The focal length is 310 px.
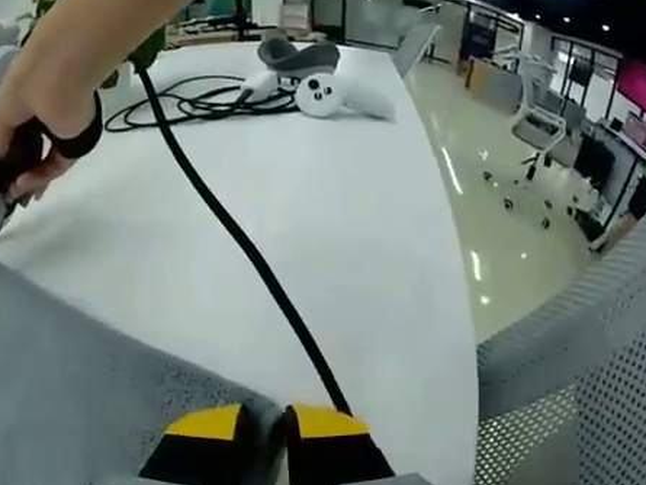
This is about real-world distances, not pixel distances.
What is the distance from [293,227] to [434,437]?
16.0cm

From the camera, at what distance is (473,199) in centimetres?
194.2

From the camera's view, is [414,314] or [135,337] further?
[414,314]

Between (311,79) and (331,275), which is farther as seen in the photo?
(311,79)

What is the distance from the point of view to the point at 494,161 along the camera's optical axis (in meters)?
2.48

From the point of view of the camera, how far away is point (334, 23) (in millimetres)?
5008

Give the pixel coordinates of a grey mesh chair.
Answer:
(638, 378)

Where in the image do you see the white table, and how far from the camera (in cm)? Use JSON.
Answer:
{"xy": [318, 218], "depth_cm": 22.6}

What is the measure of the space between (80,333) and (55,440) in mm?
66

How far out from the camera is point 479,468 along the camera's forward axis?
11.1 centimetres

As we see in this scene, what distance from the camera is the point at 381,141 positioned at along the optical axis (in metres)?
0.35

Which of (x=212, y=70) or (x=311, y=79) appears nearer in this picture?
(x=311, y=79)

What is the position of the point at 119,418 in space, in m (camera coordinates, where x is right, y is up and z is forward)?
(-0.091, -0.081, 0.102)

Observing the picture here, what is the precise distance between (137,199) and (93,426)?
187 millimetres

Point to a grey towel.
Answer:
[15, 407]

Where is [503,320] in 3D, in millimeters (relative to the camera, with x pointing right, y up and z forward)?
(863, -339, 1243)

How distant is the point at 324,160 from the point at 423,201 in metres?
0.10

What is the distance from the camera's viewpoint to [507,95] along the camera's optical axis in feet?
13.77

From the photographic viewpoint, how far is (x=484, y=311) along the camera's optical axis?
1.27 metres

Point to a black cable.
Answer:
(224, 218)

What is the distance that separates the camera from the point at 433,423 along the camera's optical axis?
0.403 feet
